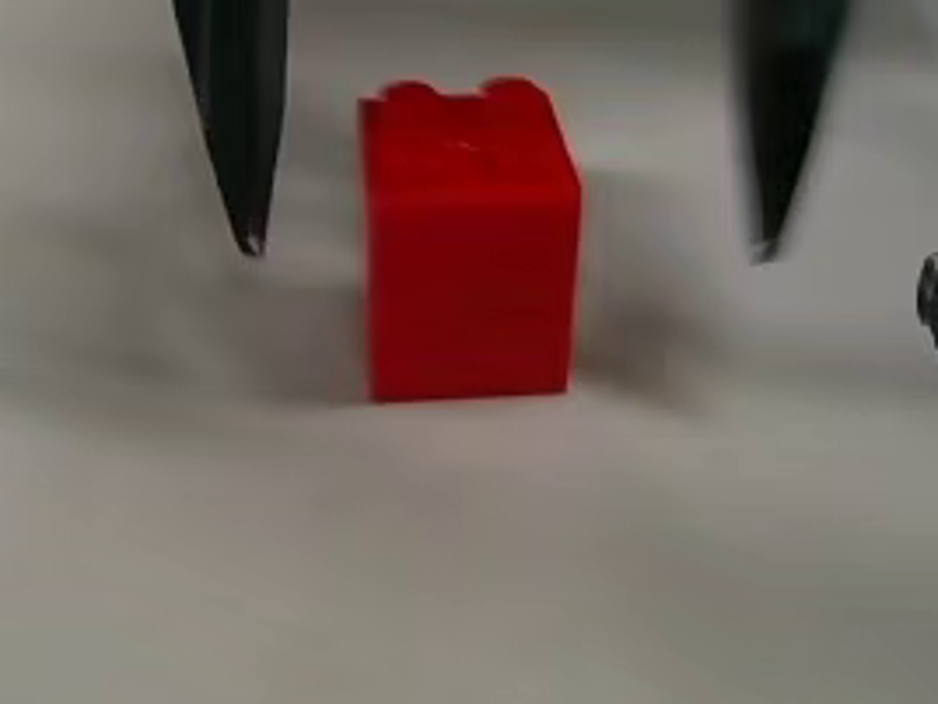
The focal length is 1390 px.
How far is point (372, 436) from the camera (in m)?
0.207
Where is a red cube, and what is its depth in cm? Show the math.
Position in the image: (470, 246)
Edge pixels: (468, 93), (480, 397)
Size in pixels = sqrt((480 - 468)^2 + (397 - 93)^2) = 304 px
Real size: about 4.6 cm
Depth = focal length * real size / size in pixels = 1390 * 4.6 / 304 = 21.0 cm
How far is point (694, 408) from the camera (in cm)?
21.0
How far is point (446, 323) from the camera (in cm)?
20.3
